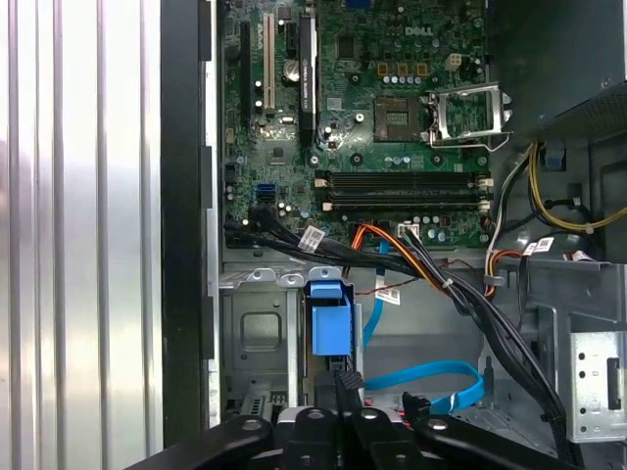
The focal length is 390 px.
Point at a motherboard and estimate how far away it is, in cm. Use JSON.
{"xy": [336, 83], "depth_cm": 35.6}
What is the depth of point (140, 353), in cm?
36.0
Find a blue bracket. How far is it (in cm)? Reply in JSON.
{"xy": [331, 322], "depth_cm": 21.1}
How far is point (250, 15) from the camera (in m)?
0.35
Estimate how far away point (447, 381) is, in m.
0.37
